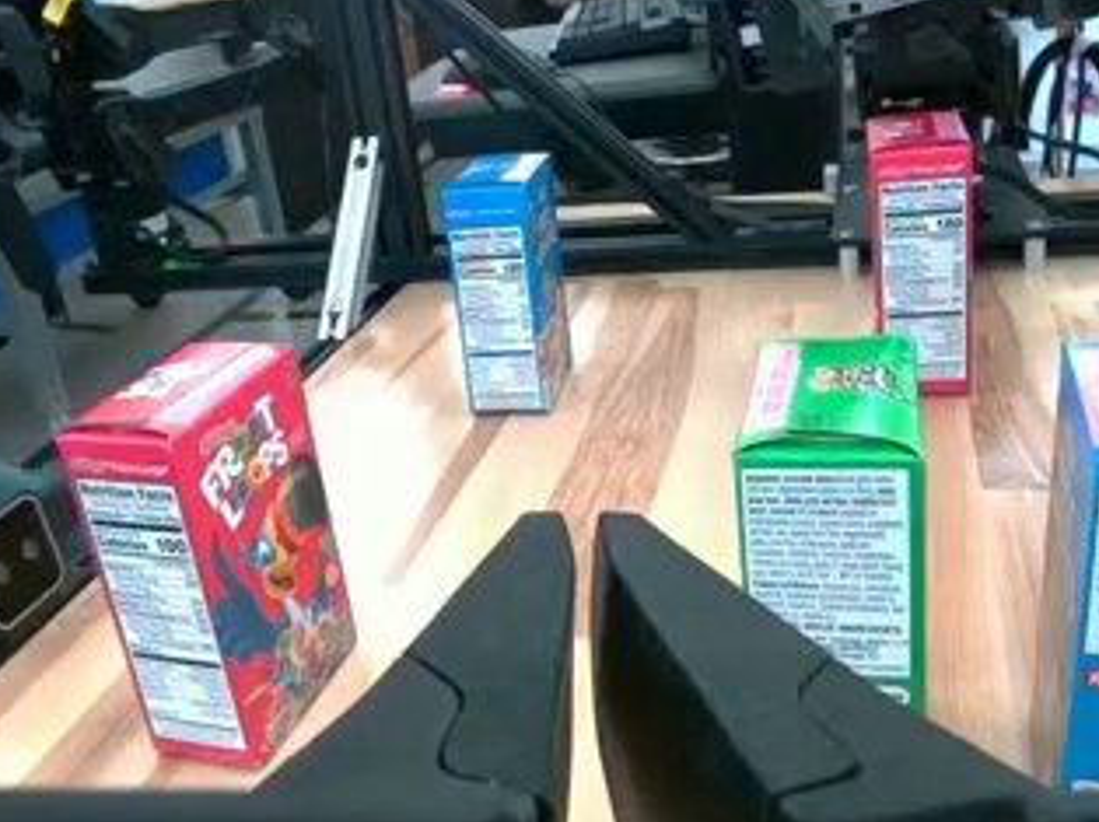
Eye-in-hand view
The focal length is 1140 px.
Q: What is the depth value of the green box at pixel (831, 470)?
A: 10.1 in.
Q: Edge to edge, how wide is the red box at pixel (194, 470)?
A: 3.0 in.
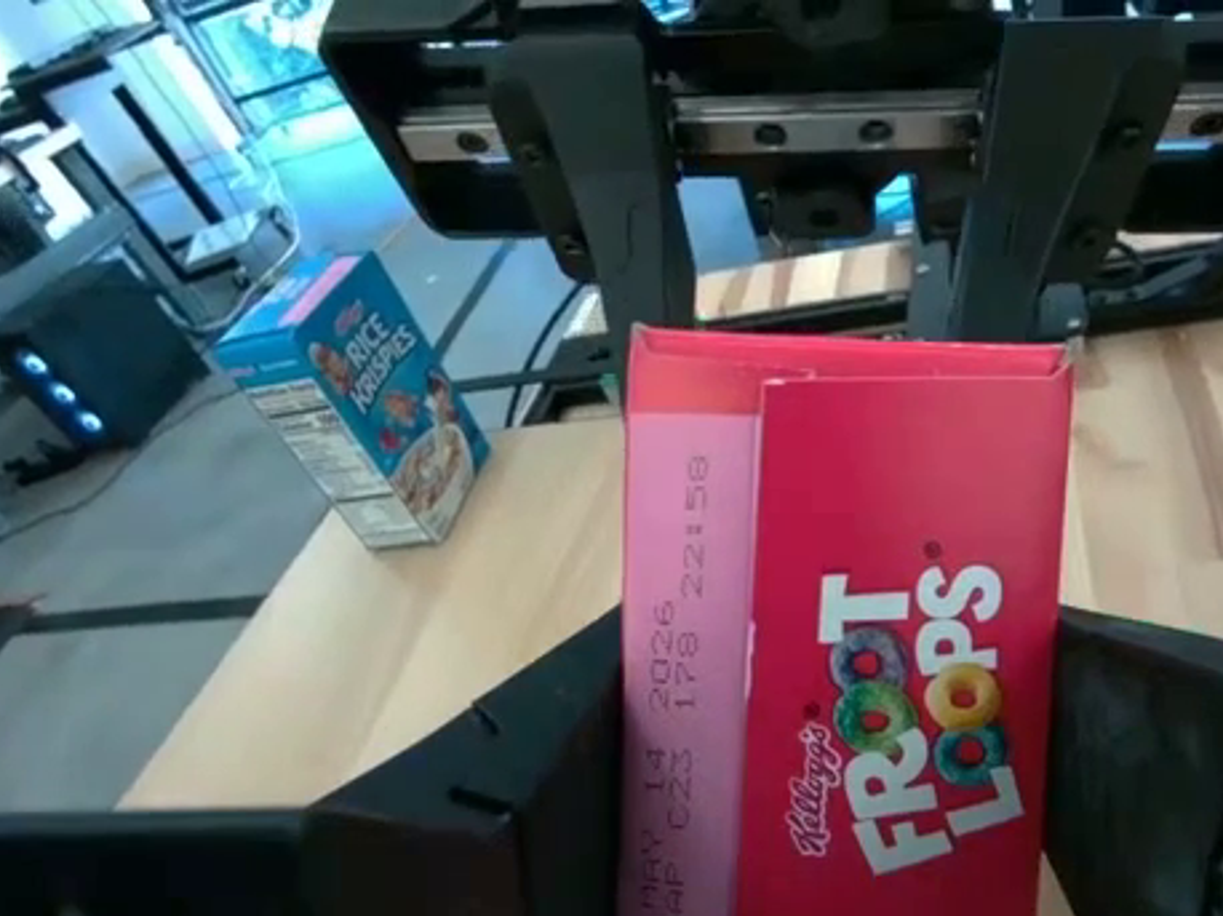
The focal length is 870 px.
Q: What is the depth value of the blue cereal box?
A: 15.1 in.
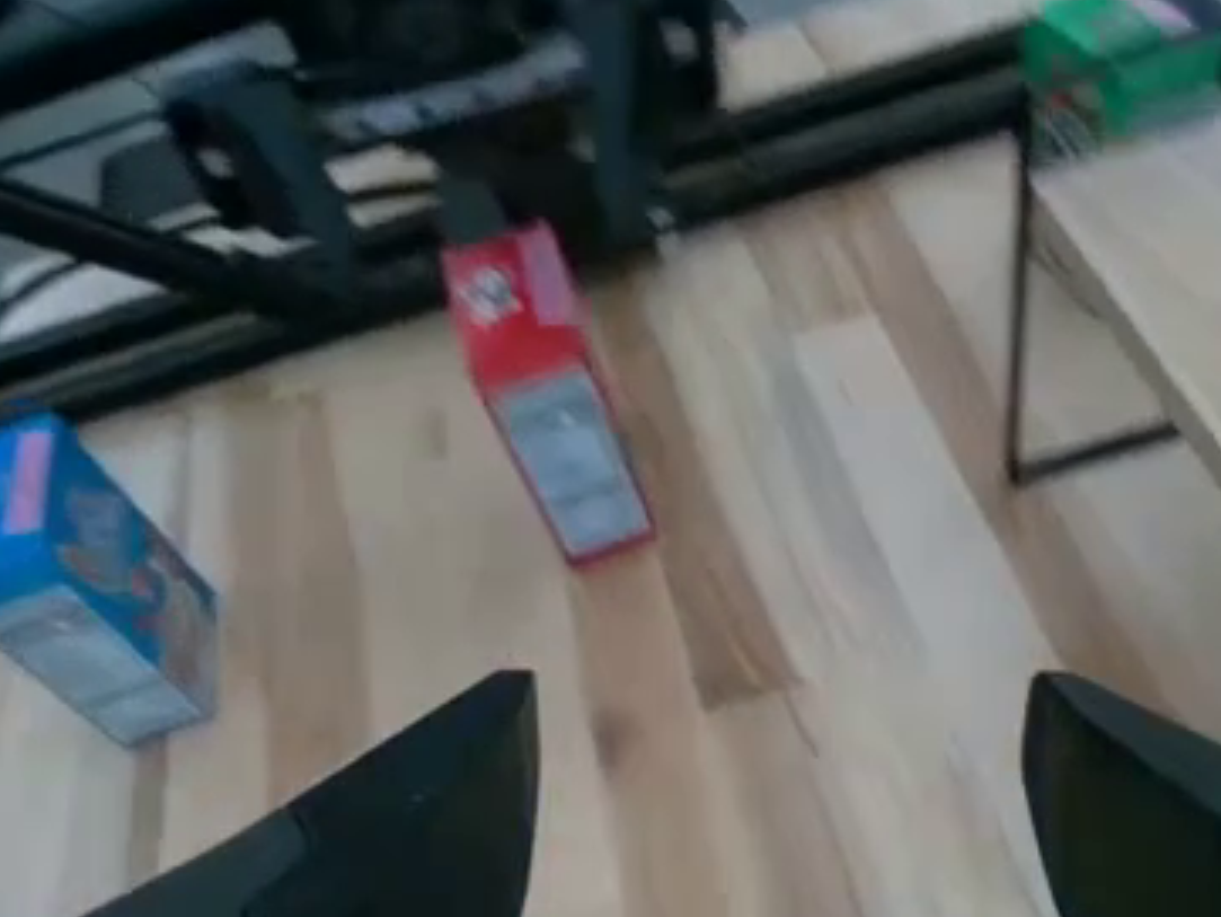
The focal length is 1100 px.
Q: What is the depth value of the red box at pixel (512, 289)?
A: 16.0 in.
